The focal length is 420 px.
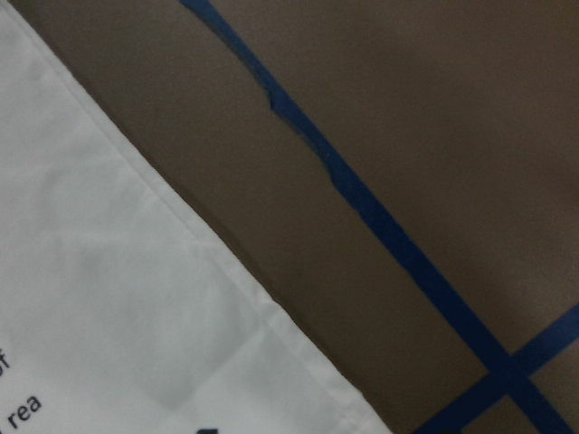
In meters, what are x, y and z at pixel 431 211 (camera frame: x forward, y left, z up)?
(0.168, -0.057, 0.002)

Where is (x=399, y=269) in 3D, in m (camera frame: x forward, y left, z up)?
(0.168, -0.044, -0.022)

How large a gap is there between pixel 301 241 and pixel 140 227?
6.9cm

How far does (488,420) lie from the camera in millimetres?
160

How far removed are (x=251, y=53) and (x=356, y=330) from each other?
0.410 feet

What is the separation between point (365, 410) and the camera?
0.539ft

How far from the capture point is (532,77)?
167 mm

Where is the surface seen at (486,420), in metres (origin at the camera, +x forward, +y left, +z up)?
(0.160, -0.075, -0.079)

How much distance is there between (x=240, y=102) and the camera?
0.591ft

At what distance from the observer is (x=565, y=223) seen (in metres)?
0.16

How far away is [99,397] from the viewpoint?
17.6cm

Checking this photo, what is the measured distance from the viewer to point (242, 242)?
0.18m

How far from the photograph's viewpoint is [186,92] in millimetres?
183

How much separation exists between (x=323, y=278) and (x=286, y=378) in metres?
0.04

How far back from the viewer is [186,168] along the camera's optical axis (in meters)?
0.18

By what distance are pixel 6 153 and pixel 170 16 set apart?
0.10 metres

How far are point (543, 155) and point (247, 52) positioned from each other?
0.13m

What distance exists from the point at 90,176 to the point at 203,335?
0.09 metres
